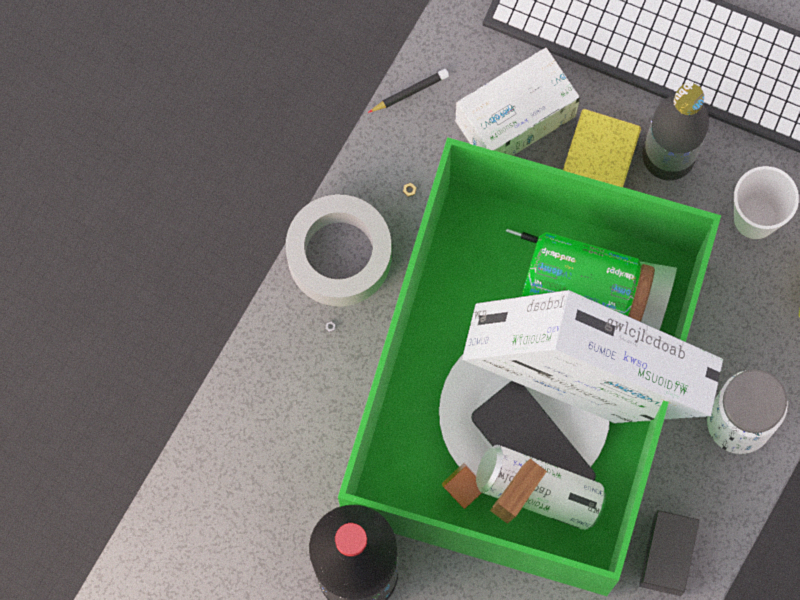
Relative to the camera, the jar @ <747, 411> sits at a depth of 2.74 meters.
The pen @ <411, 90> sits 2.96 meters from the camera.
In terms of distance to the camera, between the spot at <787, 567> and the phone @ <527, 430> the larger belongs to the spot at <787, 567>.
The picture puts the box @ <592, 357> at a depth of 2.65 meters.
